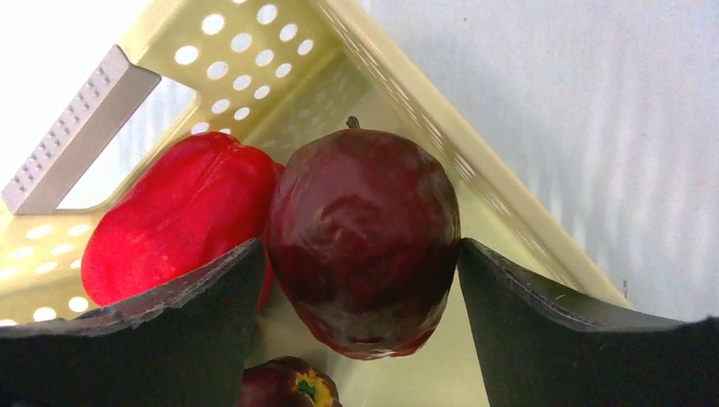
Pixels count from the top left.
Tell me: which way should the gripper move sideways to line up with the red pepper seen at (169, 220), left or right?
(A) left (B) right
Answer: A
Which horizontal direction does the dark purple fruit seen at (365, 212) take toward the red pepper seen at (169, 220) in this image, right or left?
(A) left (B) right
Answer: A
